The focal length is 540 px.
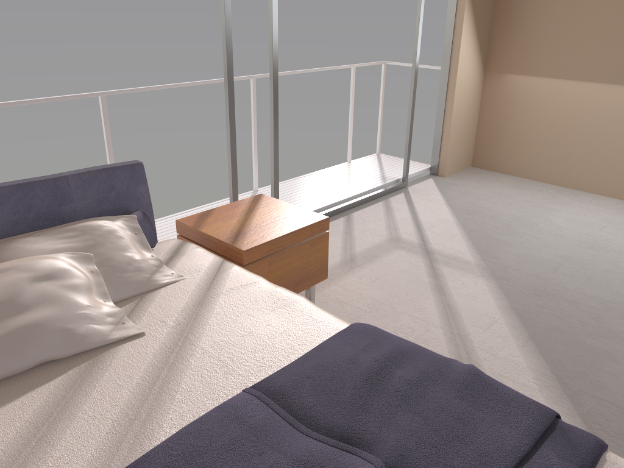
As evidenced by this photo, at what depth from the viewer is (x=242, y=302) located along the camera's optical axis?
2.13 m

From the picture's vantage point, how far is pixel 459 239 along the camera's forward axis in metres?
4.16

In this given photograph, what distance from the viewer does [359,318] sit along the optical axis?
3094 mm

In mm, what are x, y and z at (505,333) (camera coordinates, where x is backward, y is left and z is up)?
(-2975, -1065, -548)

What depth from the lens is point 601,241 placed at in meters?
4.17

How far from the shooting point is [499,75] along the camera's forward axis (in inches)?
217

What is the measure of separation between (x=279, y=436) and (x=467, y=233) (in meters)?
3.15

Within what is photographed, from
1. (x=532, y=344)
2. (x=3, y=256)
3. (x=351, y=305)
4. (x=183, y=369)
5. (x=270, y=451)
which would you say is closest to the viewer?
(x=270, y=451)

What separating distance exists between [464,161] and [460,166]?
0.07 m

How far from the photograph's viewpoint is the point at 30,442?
4.74 ft

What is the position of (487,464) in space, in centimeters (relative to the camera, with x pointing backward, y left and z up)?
(-136, -44, -58)

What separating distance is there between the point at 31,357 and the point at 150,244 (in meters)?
0.90

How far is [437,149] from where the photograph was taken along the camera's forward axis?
220 inches

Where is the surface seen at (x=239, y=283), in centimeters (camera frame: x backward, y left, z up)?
(-227, 31, -21)

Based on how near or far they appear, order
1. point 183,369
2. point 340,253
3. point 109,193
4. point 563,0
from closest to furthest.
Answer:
point 183,369, point 109,193, point 340,253, point 563,0

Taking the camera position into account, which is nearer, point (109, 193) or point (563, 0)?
point (109, 193)

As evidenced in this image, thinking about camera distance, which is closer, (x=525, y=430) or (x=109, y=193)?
(x=525, y=430)

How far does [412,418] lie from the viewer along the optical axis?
150 centimetres

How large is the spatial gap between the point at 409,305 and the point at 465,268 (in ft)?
2.26

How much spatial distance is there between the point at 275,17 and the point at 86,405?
2.77 metres

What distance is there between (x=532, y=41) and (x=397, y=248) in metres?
2.75

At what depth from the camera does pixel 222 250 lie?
8.82 feet

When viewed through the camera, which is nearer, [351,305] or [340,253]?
[351,305]
